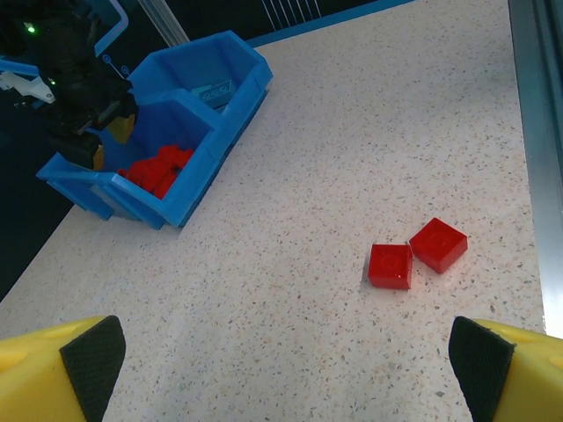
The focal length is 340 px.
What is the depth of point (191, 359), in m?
0.33
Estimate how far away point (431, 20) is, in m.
0.52
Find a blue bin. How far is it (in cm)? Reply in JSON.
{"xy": [192, 114], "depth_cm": 46.4}
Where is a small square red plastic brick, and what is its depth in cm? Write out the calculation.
Position in the image: (438, 245)
Opposite edges: (422, 227), (455, 260)
Size in the image = √((455 - 422)² + (260 - 227)²) = 47 px
Physical size ≈ 3.6 cm
Distance from the camera = focal length · physical size / size in the image = 340 · 3.6 / 47 = 26.0 cm
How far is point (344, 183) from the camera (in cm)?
38.9
